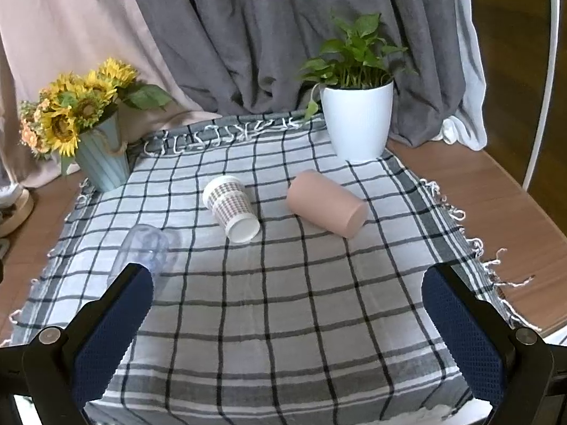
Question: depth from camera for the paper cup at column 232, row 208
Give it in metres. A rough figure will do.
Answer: 0.47 m.

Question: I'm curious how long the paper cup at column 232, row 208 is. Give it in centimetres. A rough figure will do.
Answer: 11 cm.

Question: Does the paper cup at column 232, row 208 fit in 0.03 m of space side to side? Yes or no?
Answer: No.

